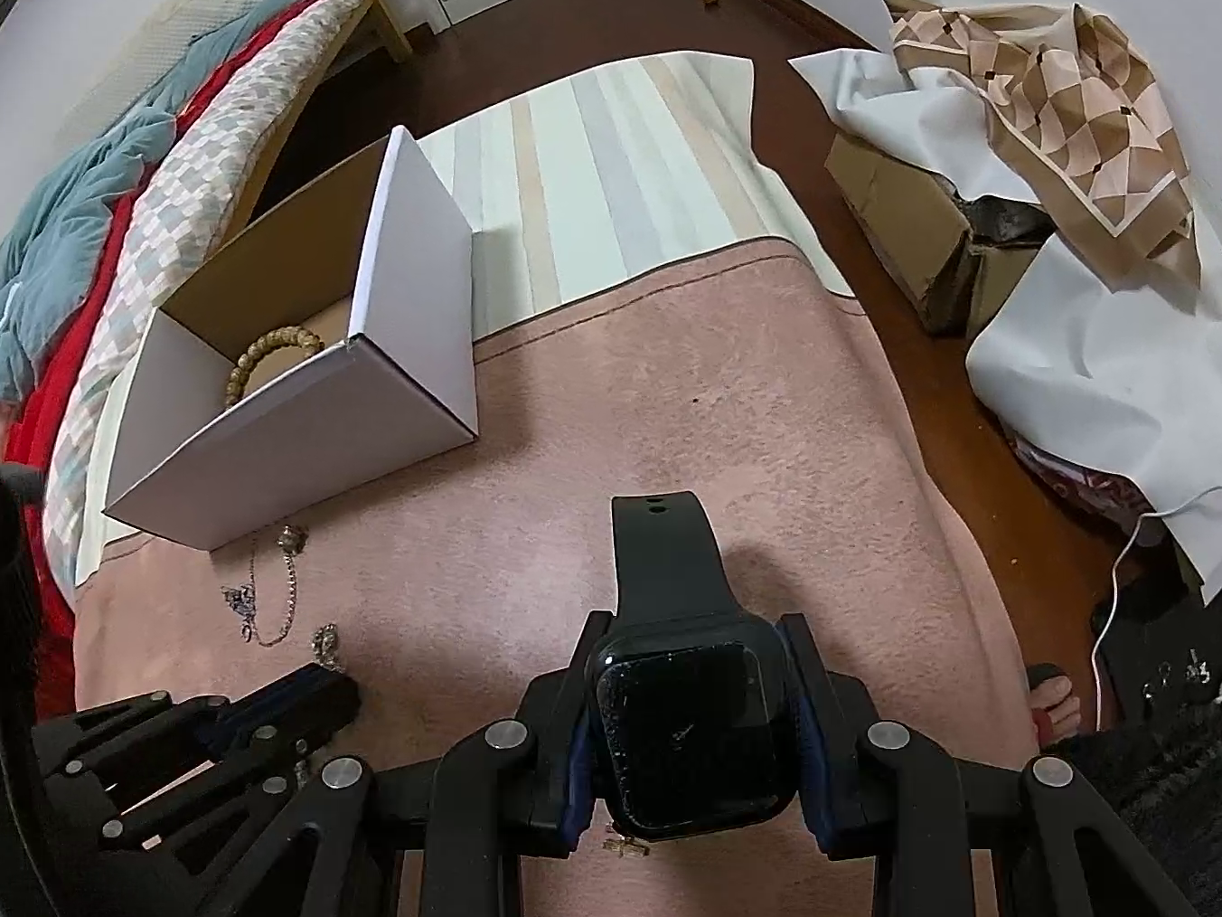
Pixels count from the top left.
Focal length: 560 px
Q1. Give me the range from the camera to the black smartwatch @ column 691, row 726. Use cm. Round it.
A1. 8

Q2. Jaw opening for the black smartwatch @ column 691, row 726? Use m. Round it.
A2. 0.03

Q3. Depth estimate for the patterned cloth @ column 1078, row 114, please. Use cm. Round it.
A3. 36

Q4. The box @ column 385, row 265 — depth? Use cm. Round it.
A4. 14

